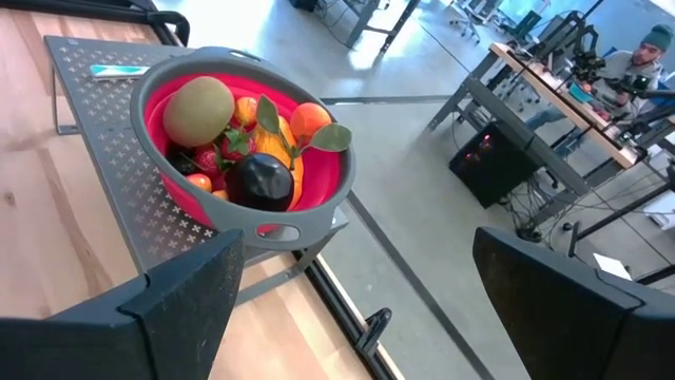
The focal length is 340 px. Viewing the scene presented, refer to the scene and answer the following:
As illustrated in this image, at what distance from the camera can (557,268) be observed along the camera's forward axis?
7.5cm

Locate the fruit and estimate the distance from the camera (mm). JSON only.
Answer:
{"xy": [247, 140], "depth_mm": 332}

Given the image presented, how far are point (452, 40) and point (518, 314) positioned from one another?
5.623m

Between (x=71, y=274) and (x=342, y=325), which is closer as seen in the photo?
(x=71, y=274)

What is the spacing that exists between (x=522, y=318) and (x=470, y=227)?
2.447 meters

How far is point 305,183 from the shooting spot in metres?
0.346

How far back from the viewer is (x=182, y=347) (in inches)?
2.81

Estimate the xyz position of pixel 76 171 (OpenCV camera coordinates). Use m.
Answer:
(-0.324, -0.021, 0.426)

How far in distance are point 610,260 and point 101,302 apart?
335.5 cm

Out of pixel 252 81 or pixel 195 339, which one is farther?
pixel 252 81

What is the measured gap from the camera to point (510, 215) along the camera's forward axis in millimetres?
2713

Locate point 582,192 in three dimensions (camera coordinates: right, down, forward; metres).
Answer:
(1.703, 0.032, 2.359)

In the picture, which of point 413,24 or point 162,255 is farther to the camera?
point 413,24

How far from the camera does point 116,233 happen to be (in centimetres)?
40.3

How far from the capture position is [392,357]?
1453mm

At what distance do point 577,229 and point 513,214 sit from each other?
599mm

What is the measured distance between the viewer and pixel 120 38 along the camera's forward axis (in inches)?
24.37

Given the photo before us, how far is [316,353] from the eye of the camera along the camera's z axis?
42.8 centimetres
